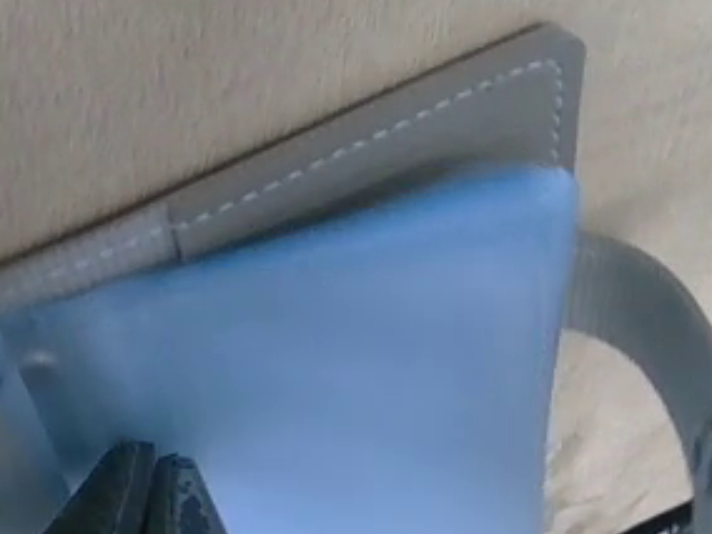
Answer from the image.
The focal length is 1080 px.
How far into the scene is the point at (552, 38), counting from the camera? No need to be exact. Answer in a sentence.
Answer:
The point at (552, 38) is at a depth of 14 centimeters.
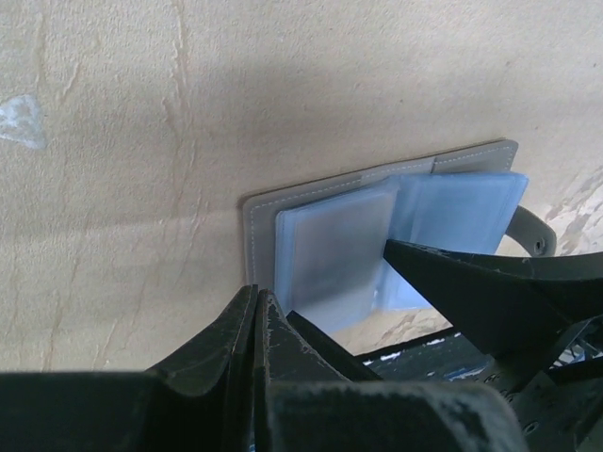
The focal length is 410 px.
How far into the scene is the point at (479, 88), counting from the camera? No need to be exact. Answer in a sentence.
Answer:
The point at (479, 88) is at a depth of 20 centimeters.
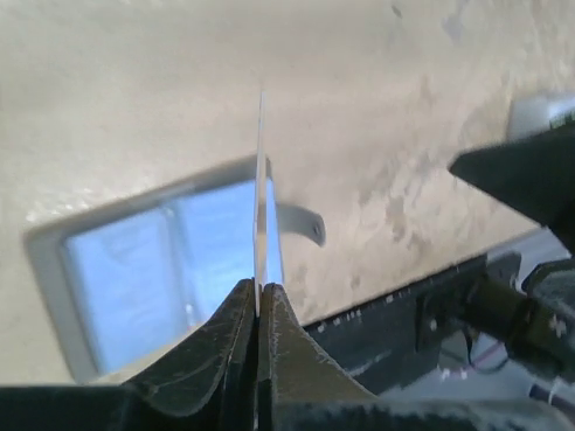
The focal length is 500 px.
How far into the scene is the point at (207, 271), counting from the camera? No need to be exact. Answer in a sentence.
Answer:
The point at (207, 271) is at a depth of 34 centimeters.
